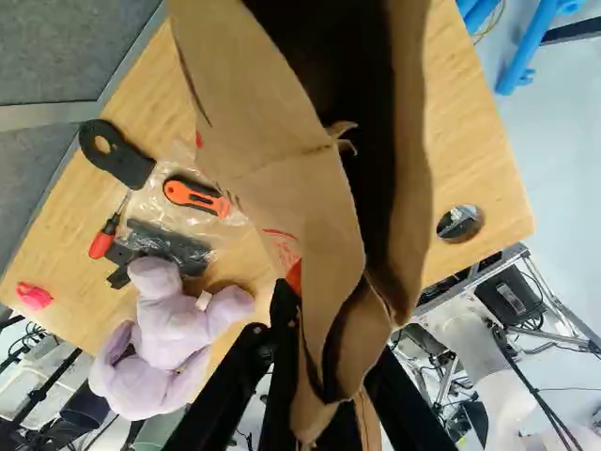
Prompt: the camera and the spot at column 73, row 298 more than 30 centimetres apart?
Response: yes

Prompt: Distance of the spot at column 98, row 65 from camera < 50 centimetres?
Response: yes

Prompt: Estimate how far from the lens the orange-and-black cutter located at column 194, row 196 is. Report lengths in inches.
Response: ~14.2 inches

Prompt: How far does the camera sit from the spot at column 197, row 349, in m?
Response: ~0.442 metres

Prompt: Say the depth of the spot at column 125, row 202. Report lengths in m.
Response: ~0.381 metres

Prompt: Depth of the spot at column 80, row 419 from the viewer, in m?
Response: ~0.458 metres

